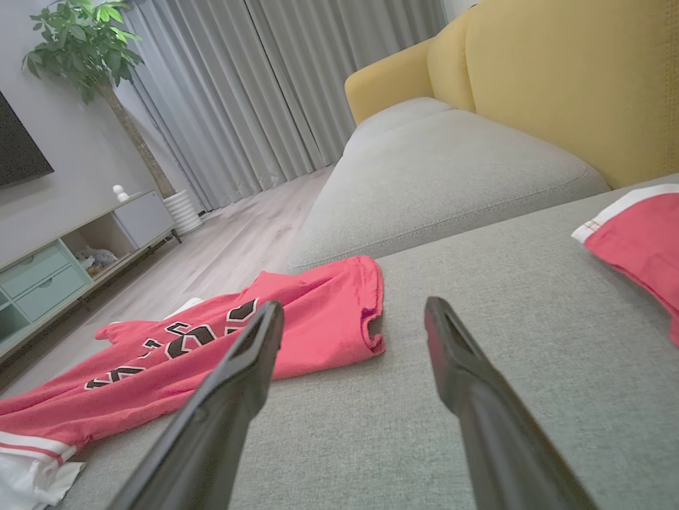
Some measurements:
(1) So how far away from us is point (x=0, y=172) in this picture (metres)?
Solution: Around 2.10 metres
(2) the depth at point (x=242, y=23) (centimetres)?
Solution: Around 325 centimetres
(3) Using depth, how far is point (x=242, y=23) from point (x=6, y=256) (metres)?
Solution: Around 2.63 metres
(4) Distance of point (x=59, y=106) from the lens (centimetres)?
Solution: Around 272 centimetres
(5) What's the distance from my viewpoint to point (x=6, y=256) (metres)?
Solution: Around 2.07 metres
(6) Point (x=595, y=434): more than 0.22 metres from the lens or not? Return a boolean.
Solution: False
